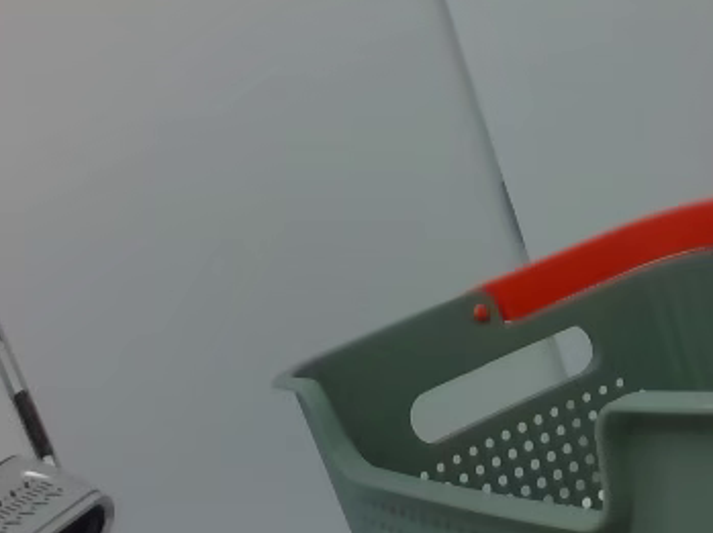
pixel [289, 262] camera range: 82.3 cm
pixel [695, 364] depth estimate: 64.5 cm
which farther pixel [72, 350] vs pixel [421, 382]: Pixel [72, 350]
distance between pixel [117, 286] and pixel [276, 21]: 20.1 cm
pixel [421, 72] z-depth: 85.3 cm
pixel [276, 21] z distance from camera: 82.1 cm
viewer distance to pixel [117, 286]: 78.8 cm
